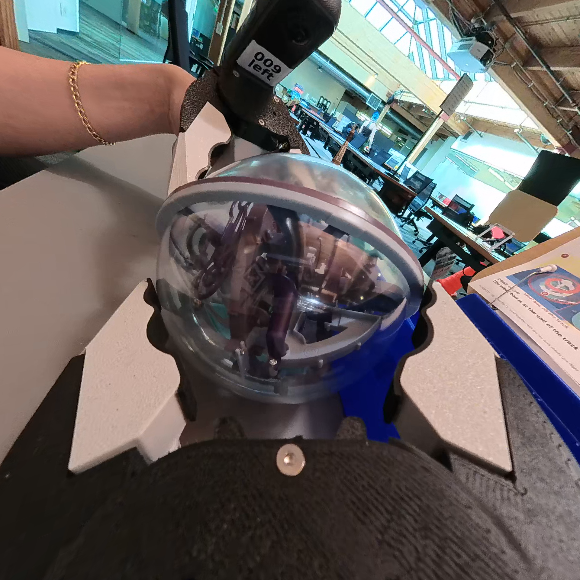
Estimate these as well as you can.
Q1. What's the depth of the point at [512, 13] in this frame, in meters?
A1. Somewhere near 3.583 meters.

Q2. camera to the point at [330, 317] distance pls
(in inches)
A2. Roughly 4.5 inches.

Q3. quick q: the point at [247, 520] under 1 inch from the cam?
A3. No.

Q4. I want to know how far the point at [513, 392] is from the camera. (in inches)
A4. About 2.6 inches.

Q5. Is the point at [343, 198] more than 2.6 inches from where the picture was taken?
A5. Yes.

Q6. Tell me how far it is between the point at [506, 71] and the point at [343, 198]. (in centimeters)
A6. Roughly 711.0 centimeters.

